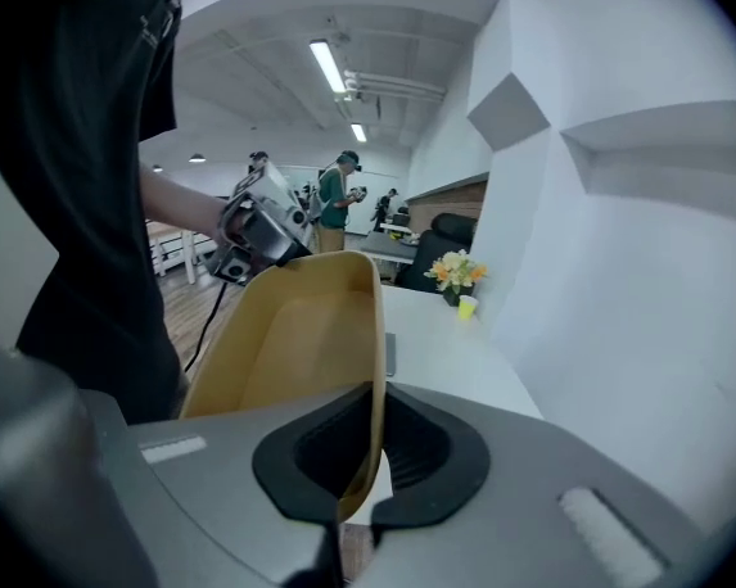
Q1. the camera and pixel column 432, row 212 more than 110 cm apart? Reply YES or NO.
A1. YES

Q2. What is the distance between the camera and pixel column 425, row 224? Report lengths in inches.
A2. 112 in

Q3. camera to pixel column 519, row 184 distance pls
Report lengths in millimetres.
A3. 509 mm

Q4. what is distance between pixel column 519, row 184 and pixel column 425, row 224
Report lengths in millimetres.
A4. 2475 mm

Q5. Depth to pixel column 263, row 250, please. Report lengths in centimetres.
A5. 17 cm

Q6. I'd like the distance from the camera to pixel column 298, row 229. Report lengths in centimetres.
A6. 25 cm

